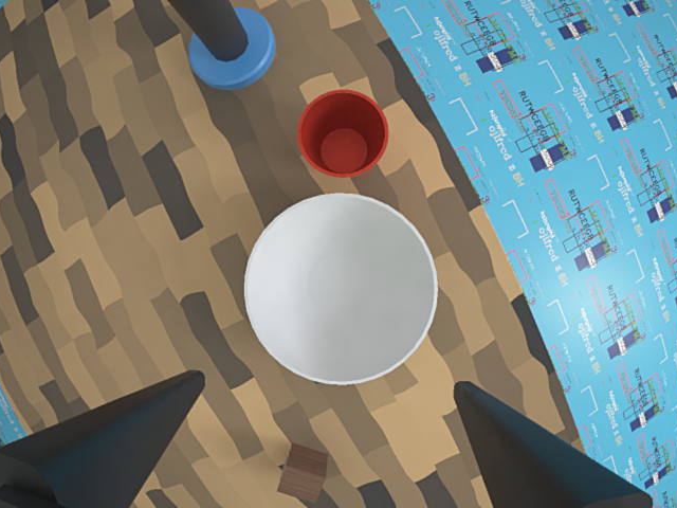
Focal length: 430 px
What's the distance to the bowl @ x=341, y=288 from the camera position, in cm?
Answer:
Roughly 41.8 cm.
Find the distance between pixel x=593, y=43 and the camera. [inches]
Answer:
The camera is 41.7 in from pixel x=593, y=43.
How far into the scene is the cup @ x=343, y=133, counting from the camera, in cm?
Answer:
I'd estimate 40.9 cm.
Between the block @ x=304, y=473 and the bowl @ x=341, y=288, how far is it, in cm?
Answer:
I'd say 18.8 cm.
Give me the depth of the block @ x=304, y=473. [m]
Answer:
0.383 m.
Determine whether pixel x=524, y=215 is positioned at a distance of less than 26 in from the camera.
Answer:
Nope
